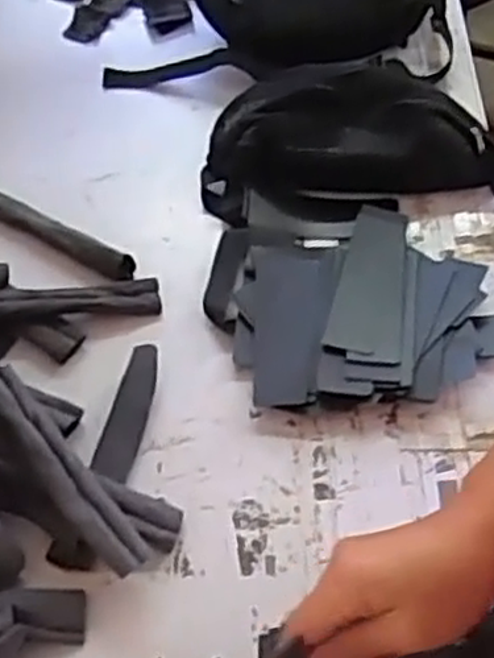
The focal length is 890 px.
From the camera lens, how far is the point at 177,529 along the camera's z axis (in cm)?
71.0

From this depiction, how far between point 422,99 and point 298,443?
0.378 metres

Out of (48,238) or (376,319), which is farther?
(48,238)

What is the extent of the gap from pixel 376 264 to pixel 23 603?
415 millimetres

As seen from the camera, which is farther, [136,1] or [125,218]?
[136,1]

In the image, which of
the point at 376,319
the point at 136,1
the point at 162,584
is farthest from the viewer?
the point at 136,1

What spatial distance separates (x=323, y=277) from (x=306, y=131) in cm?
16.3

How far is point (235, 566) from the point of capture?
27.65 inches

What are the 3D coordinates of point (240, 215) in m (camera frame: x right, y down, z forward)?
(-0.007, -0.113, 0.871)

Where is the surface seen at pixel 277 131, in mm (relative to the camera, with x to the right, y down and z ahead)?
(30, -198, 870)

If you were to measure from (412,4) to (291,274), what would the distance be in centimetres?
39.9

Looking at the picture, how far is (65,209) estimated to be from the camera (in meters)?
0.894

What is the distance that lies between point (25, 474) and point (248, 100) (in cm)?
46.8

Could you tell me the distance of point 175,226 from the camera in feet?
2.907

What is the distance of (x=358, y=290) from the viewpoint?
803 millimetres

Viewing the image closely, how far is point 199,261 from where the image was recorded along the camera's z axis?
0.853 metres

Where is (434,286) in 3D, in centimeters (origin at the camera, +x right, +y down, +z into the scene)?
(17.0, -4.0, 80.8)

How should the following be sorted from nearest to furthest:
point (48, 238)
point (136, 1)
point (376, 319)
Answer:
1. point (376, 319)
2. point (48, 238)
3. point (136, 1)

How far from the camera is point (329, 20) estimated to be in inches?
39.67

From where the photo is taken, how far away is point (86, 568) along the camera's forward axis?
70.2cm

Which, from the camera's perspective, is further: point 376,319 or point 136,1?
point 136,1

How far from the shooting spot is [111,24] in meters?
1.067

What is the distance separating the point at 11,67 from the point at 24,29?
7.8 centimetres
